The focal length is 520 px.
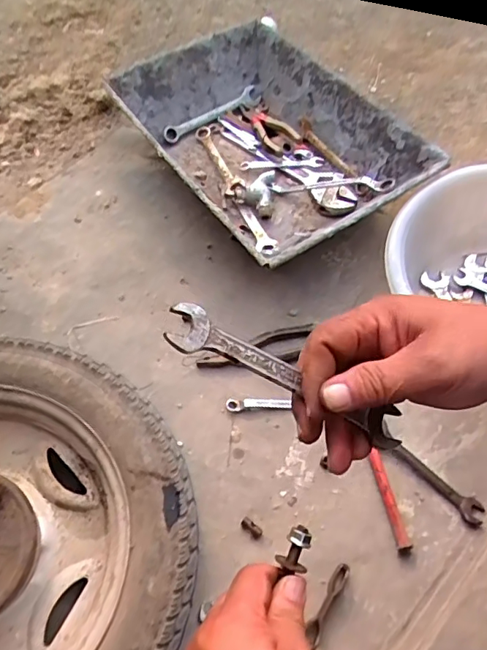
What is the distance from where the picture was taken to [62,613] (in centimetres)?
51.2

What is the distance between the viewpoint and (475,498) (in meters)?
0.60

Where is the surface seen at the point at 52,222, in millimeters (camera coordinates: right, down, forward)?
(-304, -162, 822)

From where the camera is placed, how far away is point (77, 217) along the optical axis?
82.2 centimetres

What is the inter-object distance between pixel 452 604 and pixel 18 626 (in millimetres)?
441

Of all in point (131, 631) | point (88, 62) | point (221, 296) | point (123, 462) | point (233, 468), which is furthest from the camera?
point (88, 62)

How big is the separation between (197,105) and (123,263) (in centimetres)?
36.2

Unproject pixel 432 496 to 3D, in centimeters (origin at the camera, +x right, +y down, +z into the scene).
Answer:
(21.6, 19.6, 59.0)

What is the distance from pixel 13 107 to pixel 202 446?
0.76m

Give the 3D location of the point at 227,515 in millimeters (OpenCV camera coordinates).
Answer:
(-19, 227, 616)

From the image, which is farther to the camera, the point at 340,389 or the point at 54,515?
the point at 54,515

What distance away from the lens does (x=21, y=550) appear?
49.0 cm

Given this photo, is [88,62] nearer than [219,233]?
No

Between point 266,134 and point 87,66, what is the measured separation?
44.2 cm

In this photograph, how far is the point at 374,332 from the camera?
0.29 metres

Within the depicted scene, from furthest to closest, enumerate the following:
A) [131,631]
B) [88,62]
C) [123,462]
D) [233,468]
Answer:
[88,62] → [233,468] → [123,462] → [131,631]

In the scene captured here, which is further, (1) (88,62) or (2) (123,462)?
(1) (88,62)

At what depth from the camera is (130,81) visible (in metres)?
0.88

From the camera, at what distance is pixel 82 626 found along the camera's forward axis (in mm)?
494

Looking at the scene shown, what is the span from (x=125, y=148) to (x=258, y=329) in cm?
44.9

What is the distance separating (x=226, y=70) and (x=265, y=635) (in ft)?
3.10

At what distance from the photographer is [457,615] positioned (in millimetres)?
534

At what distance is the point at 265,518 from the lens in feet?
1.95
